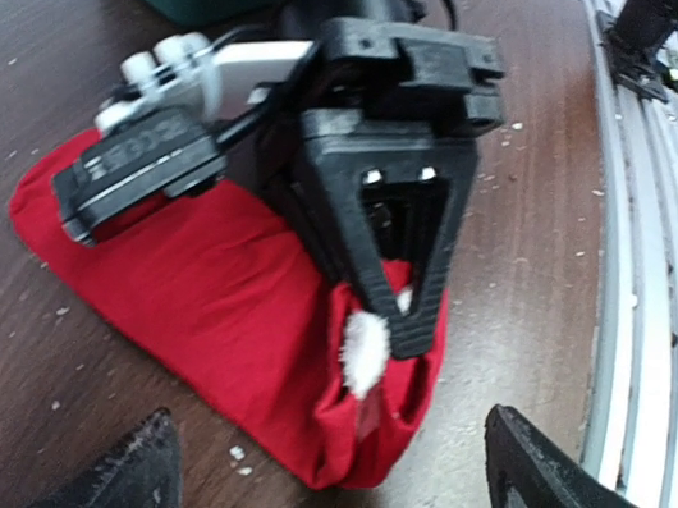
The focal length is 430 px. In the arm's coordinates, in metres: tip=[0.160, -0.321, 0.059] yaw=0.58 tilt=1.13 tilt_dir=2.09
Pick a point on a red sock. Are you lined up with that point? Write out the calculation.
Red sock: at (210, 283)
Spot straight below the gripper: (323, 447)
Gap right in the picture ≈ -0.043 m
Gap up in the picture ≈ 0.062 m
Picture right, in the arm's axes = (cos(yaw), sin(yaw)) = (cos(0.58), sin(0.58)) = (0.836, 0.548)
Picture up, in the arm's axes = (-sin(yaw), cos(yaw)) = (-0.548, 0.836)
Move = gap right × picture right + gap up × picture up = -0.043 × (0.836, 0.548) + 0.062 × (-0.548, 0.836) = (-0.070, 0.028) m
Target = tip + move = (0.160, -0.321) + (-0.070, 0.028) = (0.090, -0.293) m
Distance to move = √((-0.070)² + 0.028²) = 0.075 m
Lined up (within 0.02 m)? 0.075 ≥ 0.02, so no
